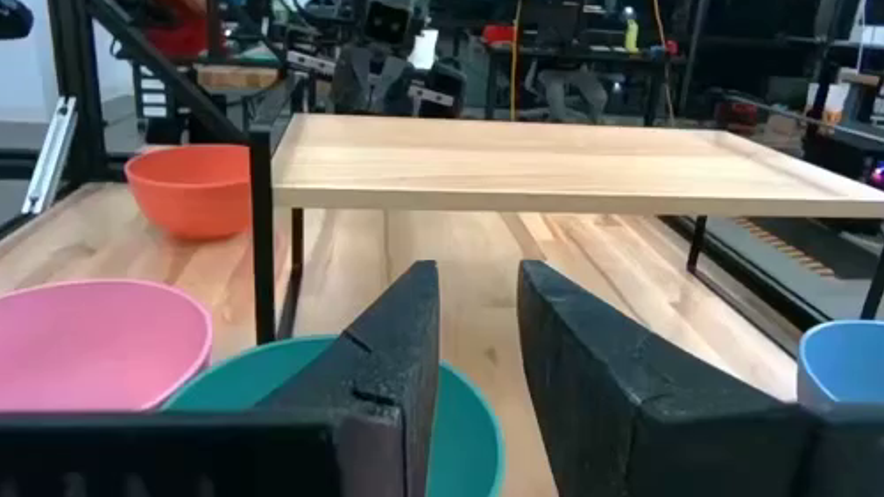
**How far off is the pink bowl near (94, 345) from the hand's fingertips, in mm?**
Estimated at 326 mm.

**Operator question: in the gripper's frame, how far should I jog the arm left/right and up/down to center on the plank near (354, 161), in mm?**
It's 60 mm left and 51 mm down.

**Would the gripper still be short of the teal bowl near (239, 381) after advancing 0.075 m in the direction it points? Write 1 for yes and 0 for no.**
1

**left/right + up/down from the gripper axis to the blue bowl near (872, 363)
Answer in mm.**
It's 177 mm right and 96 mm down.

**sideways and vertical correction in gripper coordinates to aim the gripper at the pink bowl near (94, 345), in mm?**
You'd move 214 mm left and 149 mm down.

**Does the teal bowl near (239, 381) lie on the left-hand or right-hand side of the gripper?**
The answer is left.

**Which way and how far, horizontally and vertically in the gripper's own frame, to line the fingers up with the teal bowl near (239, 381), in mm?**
It's 100 mm left and 117 mm down.

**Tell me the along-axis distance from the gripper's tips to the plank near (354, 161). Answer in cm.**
About 25.3 cm along the axis.

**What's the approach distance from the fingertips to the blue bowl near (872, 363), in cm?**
About 10.8 cm, forward only.

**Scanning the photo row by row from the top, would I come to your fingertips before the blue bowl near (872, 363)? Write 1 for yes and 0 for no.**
1.

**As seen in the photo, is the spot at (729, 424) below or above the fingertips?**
In the photo, the spot at (729, 424) is below the fingertips.

